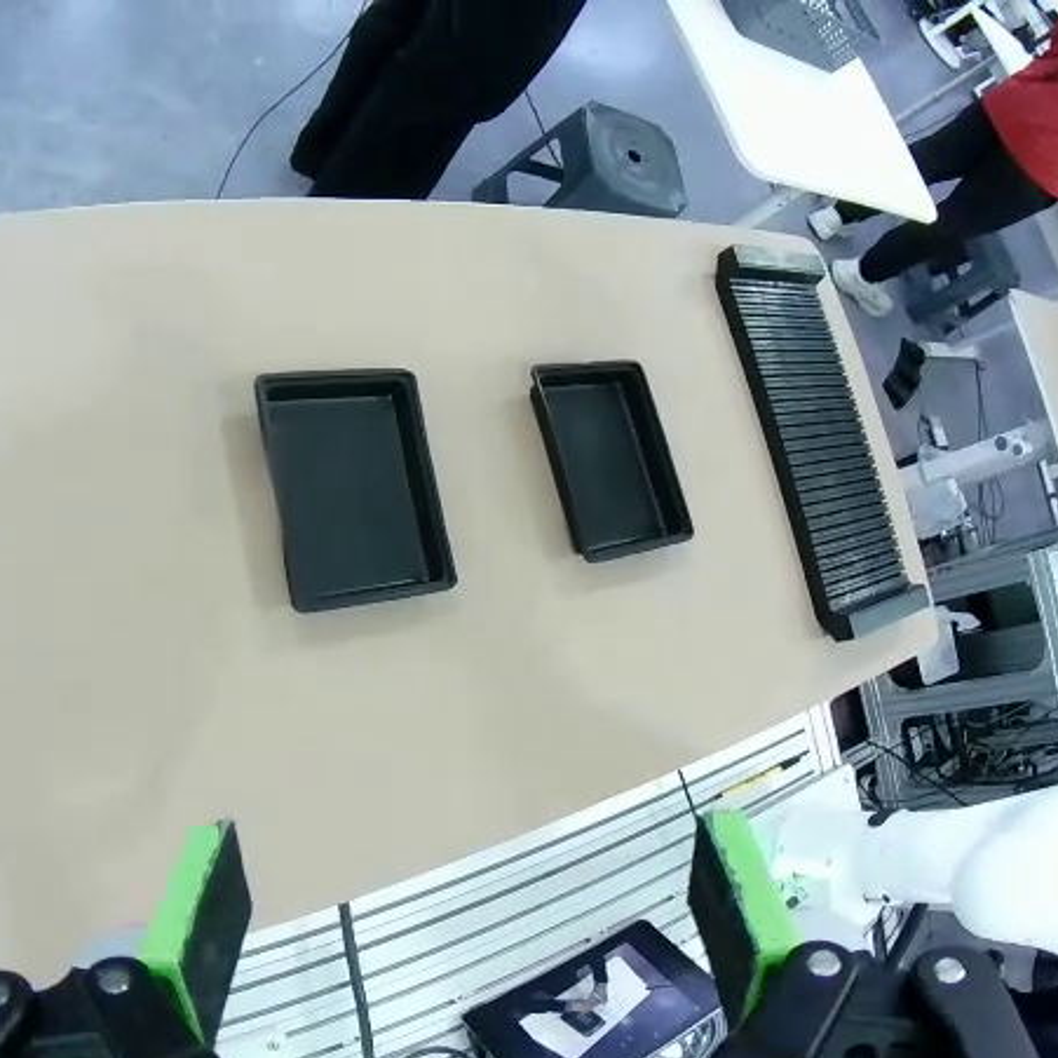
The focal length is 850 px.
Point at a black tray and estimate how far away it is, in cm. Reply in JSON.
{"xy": [343, 432], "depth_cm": 69.0}
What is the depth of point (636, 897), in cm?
89.7
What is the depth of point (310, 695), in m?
0.64
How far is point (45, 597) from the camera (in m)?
0.56
